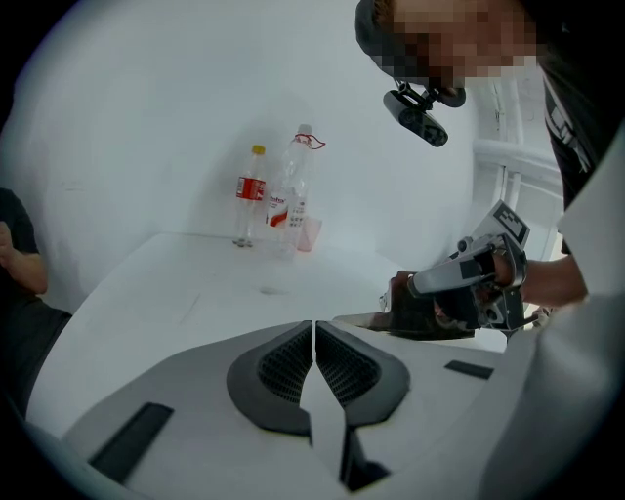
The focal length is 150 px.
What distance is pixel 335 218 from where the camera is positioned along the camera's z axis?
533 millimetres

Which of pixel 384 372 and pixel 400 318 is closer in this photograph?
pixel 384 372

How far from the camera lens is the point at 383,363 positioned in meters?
0.054

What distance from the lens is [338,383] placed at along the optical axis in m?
0.076

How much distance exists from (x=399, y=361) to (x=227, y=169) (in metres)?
0.492

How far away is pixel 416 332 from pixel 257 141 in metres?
0.523

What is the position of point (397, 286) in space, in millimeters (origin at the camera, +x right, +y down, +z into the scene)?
(98, 43, 156)

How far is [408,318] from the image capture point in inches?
5.40

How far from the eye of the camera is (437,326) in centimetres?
12.1

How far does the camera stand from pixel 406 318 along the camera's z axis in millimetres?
138

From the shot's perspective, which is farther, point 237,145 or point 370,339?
point 237,145

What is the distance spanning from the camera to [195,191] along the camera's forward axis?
32.8cm

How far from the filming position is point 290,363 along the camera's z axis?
0.255ft

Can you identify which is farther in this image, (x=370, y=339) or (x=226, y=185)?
(x=226, y=185)

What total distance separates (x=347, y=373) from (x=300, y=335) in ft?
0.124

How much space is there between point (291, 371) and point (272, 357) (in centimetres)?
2.7

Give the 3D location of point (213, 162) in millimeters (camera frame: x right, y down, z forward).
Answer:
(-276, -240, 326)

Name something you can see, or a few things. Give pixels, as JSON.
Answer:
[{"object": "pink cup", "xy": [310, 234]}]
